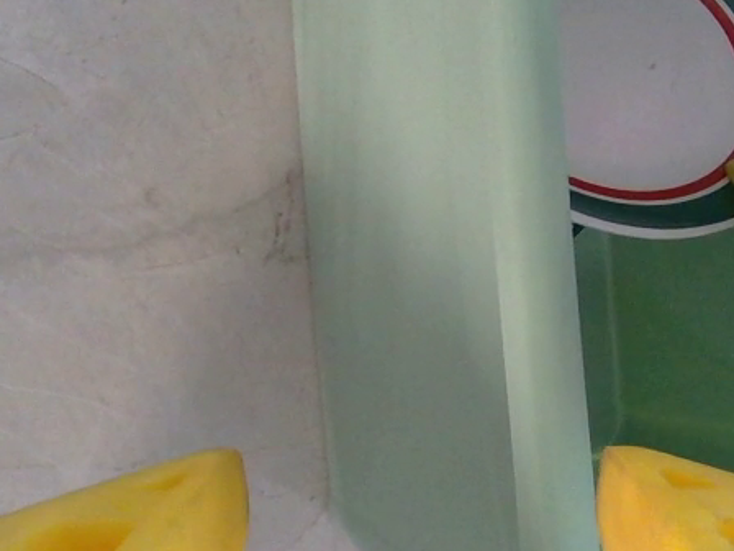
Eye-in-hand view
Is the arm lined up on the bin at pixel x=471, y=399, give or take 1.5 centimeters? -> No
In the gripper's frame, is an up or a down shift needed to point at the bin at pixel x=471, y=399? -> down
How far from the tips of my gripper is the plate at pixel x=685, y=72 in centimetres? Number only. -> 24
